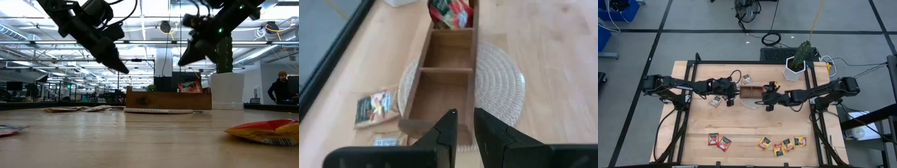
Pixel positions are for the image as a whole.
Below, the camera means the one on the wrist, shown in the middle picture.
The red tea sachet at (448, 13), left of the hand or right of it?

left

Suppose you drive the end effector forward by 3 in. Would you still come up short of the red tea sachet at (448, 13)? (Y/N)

Y

